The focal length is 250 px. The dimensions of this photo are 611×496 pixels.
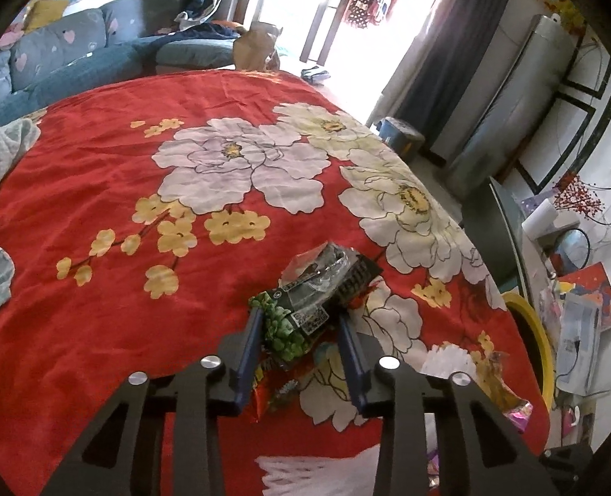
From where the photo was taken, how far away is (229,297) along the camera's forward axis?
13.4 cm

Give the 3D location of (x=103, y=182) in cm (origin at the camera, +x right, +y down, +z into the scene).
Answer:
(-16.7, -5.6, 14.9)

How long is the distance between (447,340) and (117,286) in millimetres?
229

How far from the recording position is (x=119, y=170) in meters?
0.162

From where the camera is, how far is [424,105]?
4.947 ft

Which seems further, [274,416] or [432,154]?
[432,154]

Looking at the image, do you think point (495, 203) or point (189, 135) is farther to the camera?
point (495, 203)

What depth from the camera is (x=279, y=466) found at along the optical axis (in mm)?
85

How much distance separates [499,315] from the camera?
0.636 ft

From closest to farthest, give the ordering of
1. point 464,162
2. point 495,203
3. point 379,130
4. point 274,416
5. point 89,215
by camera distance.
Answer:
point 274,416 → point 89,215 → point 495,203 → point 464,162 → point 379,130

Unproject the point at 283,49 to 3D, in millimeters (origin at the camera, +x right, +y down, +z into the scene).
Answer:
(-160, -1546, 1464)

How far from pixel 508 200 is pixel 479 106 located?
1.029 metres

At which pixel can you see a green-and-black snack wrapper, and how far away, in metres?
(302, 316), 0.111 metres

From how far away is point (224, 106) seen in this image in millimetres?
273

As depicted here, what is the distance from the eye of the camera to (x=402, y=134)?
4.883 feet

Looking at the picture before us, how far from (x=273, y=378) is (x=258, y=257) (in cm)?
7.6

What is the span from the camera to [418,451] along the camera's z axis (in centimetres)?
3.9

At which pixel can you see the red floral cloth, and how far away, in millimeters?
(100, 312), 100 millimeters

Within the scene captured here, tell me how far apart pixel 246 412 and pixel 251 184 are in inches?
6.39
